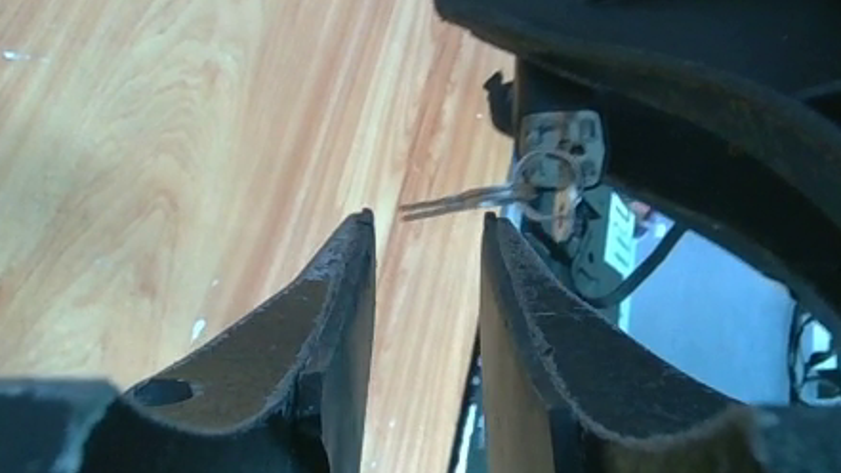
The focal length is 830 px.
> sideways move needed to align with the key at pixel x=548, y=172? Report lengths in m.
Right 0.023 m
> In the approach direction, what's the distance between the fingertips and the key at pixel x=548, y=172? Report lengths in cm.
1.5 cm
